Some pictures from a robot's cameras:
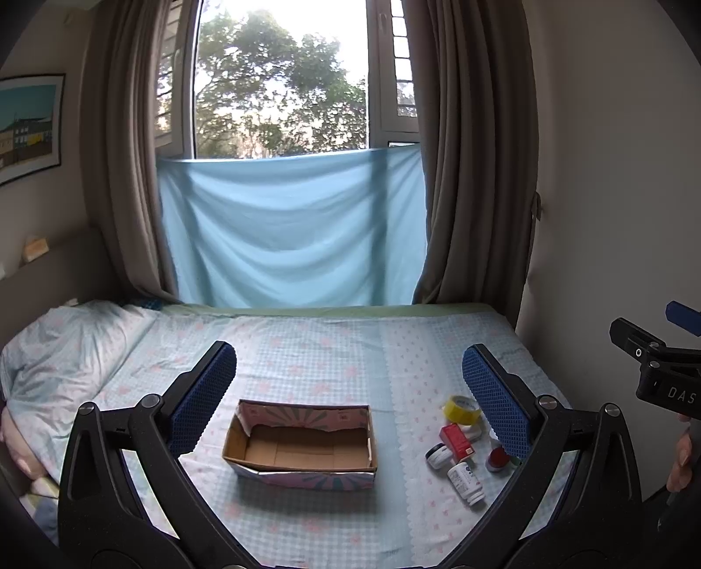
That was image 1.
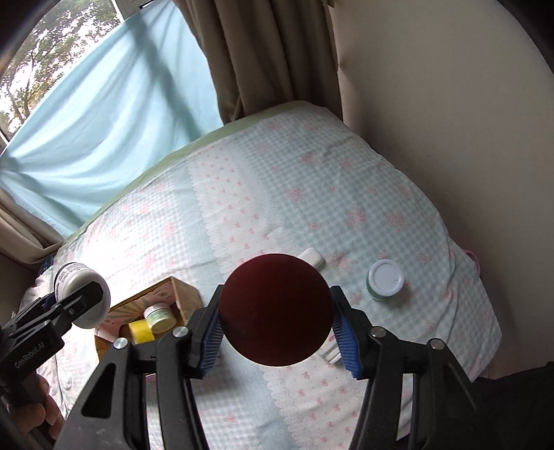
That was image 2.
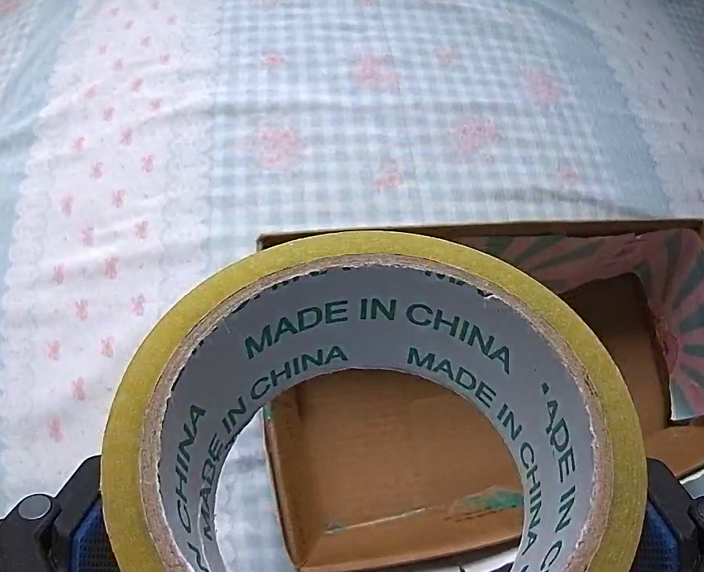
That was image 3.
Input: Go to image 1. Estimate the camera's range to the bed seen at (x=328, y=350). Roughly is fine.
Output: ~87 centimetres
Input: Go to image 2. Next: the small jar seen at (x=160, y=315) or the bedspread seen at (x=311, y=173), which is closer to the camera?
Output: The small jar
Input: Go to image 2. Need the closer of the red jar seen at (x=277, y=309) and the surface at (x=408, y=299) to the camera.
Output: The red jar seen at (x=277, y=309)
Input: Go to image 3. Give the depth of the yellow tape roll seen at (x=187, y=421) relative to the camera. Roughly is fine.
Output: ~9 centimetres
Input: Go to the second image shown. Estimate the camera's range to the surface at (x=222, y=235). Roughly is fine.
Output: ~50 centimetres
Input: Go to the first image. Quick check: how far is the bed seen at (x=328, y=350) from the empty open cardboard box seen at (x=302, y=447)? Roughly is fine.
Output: ~37 centimetres
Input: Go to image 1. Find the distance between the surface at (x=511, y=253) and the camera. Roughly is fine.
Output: ~100 centimetres
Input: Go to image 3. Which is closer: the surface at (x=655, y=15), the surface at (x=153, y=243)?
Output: The surface at (x=153, y=243)
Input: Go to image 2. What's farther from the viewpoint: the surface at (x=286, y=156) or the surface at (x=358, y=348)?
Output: The surface at (x=286, y=156)
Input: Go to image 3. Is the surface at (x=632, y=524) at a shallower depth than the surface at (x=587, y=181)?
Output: Yes
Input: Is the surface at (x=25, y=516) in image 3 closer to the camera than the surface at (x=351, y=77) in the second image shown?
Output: Yes
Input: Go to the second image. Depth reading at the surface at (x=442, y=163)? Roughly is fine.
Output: ~45 centimetres
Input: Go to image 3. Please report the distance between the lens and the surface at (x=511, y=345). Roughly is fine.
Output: ~10 centimetres
